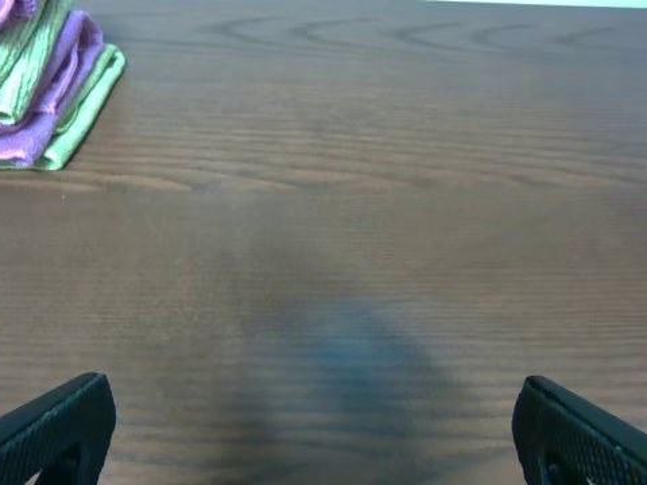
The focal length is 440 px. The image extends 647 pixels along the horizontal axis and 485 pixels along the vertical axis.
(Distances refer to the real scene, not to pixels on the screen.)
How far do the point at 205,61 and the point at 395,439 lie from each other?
37.3 centimetres

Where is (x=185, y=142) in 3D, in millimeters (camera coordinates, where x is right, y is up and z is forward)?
(-108, 78, 338)

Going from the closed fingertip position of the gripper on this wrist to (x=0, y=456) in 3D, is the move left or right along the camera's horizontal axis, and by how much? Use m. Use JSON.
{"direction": "left", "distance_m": 0.043}

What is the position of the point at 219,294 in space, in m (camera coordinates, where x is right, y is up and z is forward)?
(-0.060, -0.030, 0.251)

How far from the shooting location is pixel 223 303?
24.7 cm

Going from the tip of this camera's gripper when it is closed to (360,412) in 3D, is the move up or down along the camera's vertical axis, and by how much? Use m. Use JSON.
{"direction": "down", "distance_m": 0.049}

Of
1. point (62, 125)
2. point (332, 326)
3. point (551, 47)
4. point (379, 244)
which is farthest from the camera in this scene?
point (551, 47)

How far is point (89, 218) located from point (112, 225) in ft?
0.055

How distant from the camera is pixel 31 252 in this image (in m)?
0.259

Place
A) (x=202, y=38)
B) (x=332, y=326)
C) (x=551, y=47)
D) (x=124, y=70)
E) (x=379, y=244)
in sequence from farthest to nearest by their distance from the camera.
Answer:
(x=551, y=47)
(x=202, y=38)
(x=124, y=70)
(x=379, y=244)
(x=332, y=326)

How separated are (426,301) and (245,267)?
0.359 ft

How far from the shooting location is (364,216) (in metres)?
0.301

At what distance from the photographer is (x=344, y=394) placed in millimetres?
219

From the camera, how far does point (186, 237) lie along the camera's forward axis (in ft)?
0.904

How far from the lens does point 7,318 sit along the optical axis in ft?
0.753

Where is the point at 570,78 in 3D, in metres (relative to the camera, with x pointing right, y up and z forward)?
(0.252, 0.167, 0.450)

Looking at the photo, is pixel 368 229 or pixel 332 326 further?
pixel 368 229

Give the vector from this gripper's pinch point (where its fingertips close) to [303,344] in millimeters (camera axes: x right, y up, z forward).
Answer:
(-7, -21, 140)

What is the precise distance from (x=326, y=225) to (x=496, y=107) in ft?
0.729

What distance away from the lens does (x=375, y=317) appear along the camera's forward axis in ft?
0.819

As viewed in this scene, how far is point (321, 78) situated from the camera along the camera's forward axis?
412mm

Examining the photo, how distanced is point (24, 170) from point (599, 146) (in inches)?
17.92

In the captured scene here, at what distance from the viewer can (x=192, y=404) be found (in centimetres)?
20.9

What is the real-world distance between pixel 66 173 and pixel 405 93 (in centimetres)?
29.2

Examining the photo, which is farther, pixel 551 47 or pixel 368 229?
pixel 551 47

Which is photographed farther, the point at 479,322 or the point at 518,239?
the point at 518,239

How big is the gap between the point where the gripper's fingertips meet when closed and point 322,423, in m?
0.126
